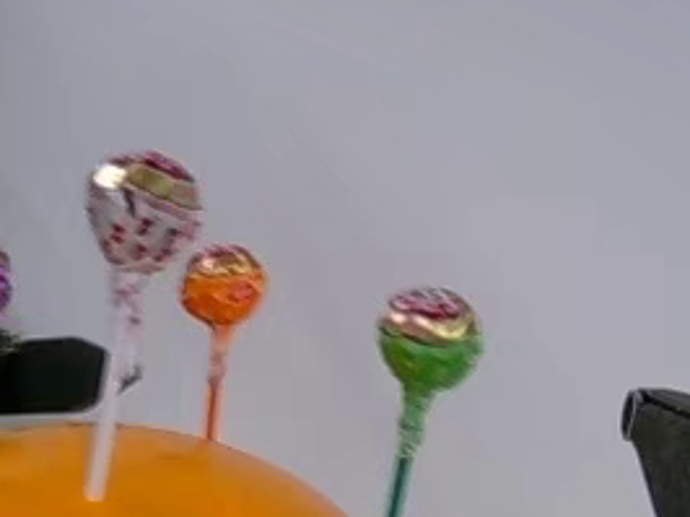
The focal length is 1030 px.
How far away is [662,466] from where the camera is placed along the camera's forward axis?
0.100 metres

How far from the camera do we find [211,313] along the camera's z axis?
0.333 meters

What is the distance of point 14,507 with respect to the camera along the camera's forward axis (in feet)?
0.736

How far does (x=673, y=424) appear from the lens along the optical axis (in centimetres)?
9.9
